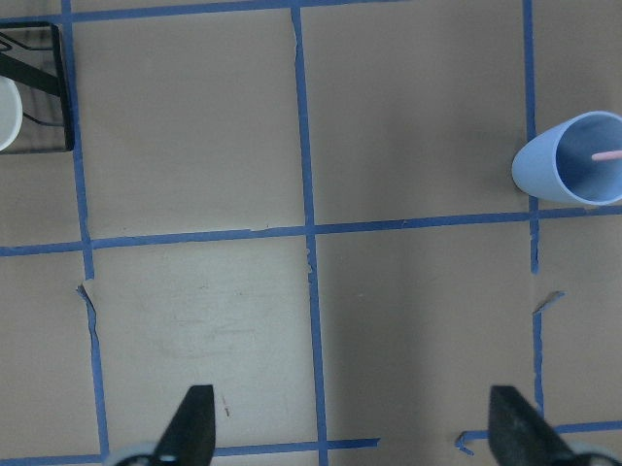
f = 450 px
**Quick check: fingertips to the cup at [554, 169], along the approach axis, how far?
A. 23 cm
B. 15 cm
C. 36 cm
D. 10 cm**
A.

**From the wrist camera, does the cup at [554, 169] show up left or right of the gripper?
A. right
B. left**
A.

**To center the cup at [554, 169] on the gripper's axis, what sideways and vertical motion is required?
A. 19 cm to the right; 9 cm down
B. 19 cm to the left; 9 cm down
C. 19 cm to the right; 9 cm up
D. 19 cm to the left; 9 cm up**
C.

